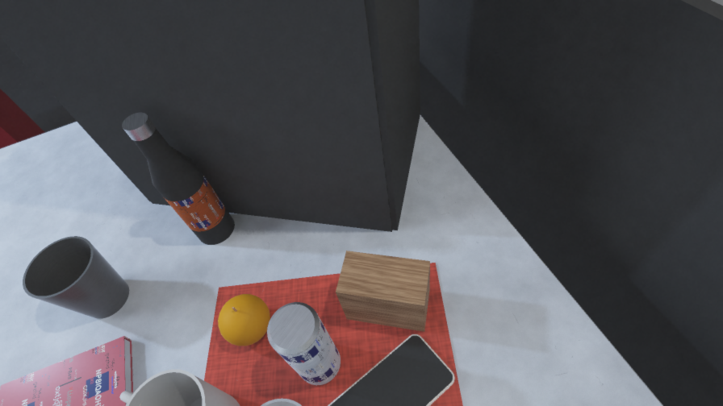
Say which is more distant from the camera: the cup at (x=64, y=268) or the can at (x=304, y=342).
the cup

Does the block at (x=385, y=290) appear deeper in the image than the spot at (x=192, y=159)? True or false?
false

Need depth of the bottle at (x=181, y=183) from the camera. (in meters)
0.528 meters

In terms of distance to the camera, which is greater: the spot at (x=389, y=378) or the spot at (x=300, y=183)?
the spot at (x=300, y=183)

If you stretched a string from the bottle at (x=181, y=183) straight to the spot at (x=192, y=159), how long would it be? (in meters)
0.042 meters

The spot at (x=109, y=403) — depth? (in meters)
0.497 meters

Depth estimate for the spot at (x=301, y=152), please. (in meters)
0.506 meters

